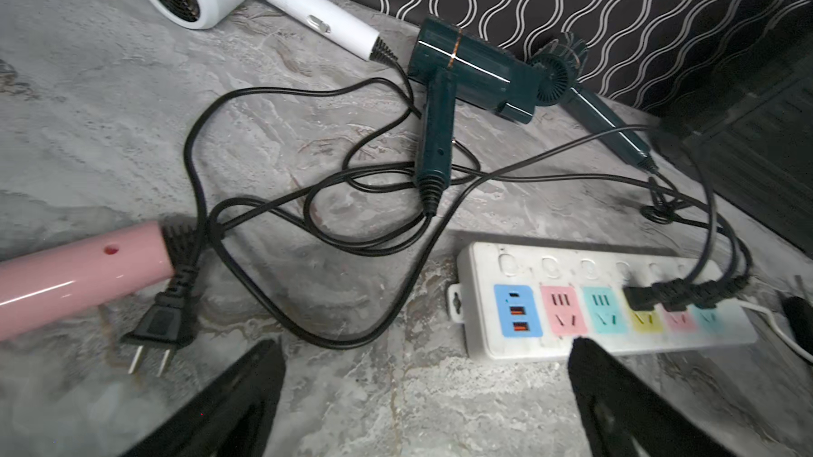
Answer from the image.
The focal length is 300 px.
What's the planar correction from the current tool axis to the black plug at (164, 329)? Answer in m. Left 0.138 m / down 0.047 m.
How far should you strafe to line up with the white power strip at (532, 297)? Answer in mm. Right 79 mm.
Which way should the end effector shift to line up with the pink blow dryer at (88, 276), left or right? Left.
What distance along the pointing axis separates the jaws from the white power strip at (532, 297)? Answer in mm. Approximately 107 mm.
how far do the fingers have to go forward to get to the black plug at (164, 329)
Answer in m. Approximately 0.048 m.
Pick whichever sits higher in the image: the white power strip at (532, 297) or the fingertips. The white power strip at (532, 297).
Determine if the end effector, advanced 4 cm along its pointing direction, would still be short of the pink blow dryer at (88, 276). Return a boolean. True
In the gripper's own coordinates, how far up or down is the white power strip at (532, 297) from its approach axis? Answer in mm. Down 86 mm.
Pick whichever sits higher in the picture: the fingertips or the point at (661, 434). The fingertips.
